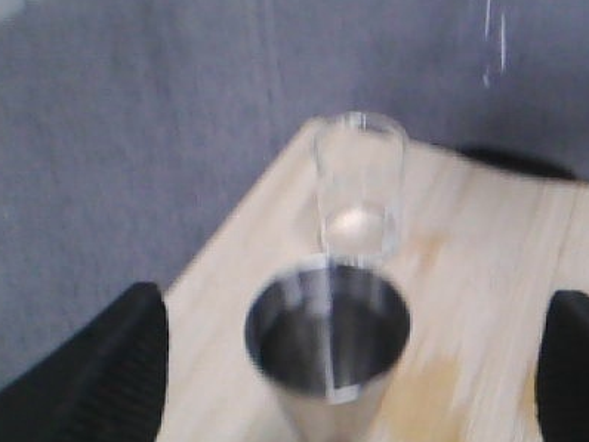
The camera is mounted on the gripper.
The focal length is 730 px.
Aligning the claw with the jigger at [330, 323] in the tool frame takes 0.7 cm left and 6.2 cm down.
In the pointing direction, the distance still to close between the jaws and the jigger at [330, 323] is 9.1 cm.
